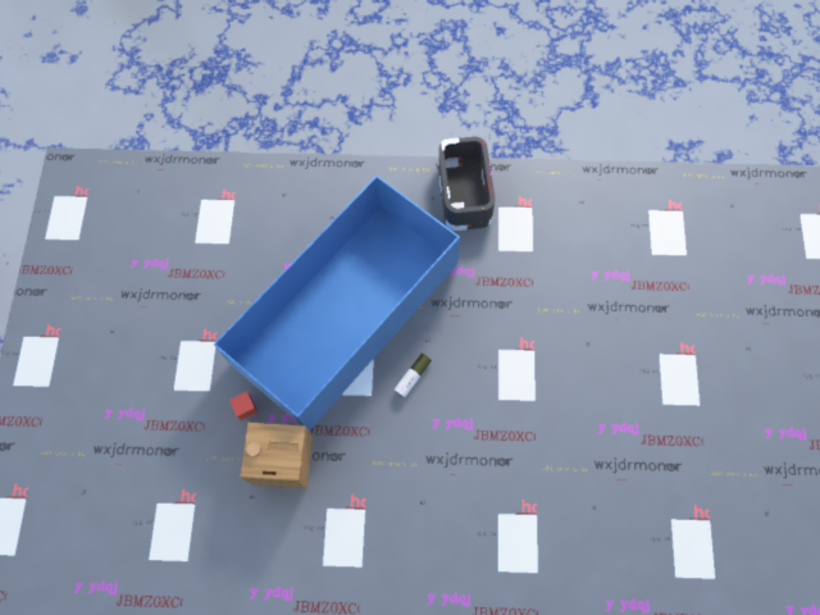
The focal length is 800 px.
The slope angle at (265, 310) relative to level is 90°.
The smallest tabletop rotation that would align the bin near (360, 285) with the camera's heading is 45°.
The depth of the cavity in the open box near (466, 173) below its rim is 5.1 cm.
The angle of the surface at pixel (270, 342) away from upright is 90°.
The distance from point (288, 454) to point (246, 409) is 10.6 cm.
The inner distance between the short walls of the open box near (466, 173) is 10.7 cm.
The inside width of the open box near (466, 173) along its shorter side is 5.7 cm.
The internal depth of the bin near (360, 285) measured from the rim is 8.9 cm.
